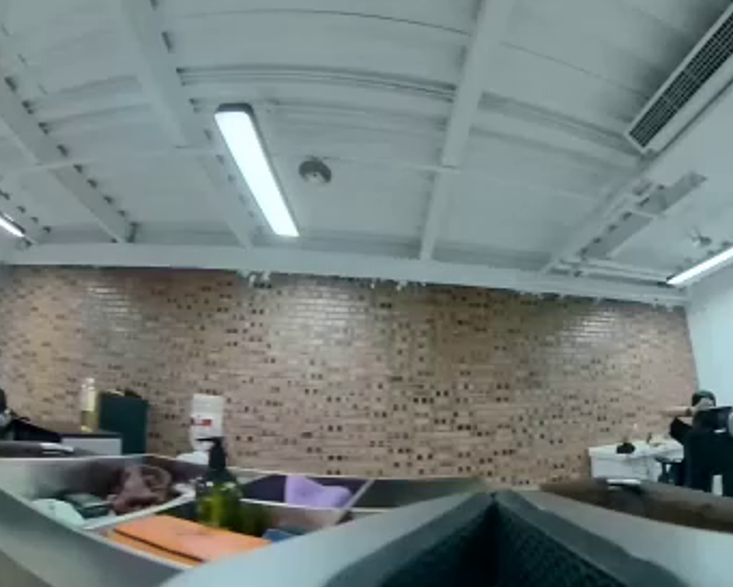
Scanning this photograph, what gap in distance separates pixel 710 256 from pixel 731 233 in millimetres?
449

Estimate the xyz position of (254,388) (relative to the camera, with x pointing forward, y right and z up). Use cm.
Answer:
(343.7, -119.0, -94.2)

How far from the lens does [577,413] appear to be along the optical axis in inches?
106.85

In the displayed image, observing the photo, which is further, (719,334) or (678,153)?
(719,334)

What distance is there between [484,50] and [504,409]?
9.771 feet

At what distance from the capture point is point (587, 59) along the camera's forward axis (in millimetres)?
1290

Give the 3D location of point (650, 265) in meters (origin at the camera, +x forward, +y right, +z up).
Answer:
(2.741, 3.168, 0.418)

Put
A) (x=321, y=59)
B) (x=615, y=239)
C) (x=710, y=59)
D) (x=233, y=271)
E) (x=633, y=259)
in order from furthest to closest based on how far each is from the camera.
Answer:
(x=233, y=271) → (x=633, y=259) → (x=615, y=239) → (x=321, y=59) → (x=710, y=59)

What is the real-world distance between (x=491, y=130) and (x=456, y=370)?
2.25 metres

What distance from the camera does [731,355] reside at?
7.598 feet

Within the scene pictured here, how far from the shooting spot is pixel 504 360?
10.141ft

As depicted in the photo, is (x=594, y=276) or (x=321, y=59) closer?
(x=321, y=59)

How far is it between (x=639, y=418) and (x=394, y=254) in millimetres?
3403

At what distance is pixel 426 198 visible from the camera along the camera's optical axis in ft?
9.06

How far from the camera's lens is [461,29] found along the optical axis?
1.42 m

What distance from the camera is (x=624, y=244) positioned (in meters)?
2.20

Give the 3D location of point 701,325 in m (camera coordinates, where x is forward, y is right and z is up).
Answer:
(2.793, 4.464, -0.351)

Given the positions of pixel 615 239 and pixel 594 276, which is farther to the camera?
pixel 594 276

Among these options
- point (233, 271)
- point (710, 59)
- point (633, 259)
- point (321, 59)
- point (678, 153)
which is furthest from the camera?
point (233, 271)

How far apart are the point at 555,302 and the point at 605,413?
1423 mm

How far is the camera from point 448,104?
6.143 ft

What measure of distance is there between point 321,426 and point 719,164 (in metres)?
3.88

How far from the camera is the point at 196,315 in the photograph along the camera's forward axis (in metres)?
3.88
